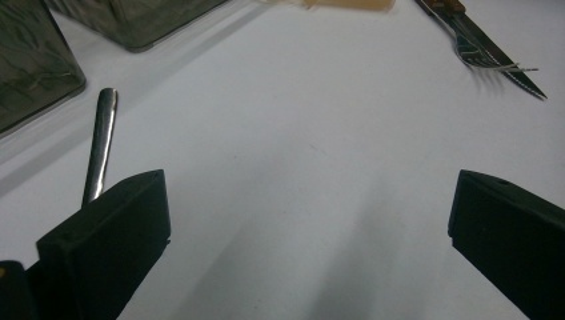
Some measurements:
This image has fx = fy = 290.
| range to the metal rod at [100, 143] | 14.9 centimeters |
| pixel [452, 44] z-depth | 23.5 centimeters |
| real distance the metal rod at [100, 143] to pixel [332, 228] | 12.5 centimeters |
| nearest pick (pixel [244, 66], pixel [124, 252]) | pixel [124, 252] |
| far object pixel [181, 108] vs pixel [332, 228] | pixel [181, 108] |
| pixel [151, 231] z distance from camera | 7.5 centimeters |
